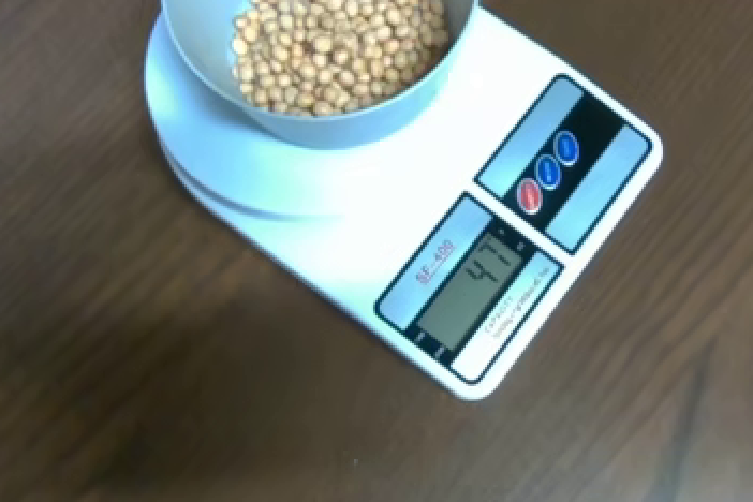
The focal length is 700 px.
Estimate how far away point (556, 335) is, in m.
0.316
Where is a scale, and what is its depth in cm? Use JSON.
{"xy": [440, 226], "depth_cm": 30.4}
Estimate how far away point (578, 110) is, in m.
0.317
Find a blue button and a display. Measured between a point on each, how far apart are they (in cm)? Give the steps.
Blue button: pixel (565, 142), depth ≈ 31.5 cm
Display: pixel (488, 267), depth ≈ 30.4 cm
Gap in the image plane ≈ 6.8 cm
Depth gap = 31.5 - 30.4 = 1.1 cm
Total distance = √(gap in the image plane² + depth gap²) = √(6.8² + 1.1²) = 6.9 cm
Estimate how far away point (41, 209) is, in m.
0.329
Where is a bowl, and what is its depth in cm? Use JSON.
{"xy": [207, 9], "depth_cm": 27.5}
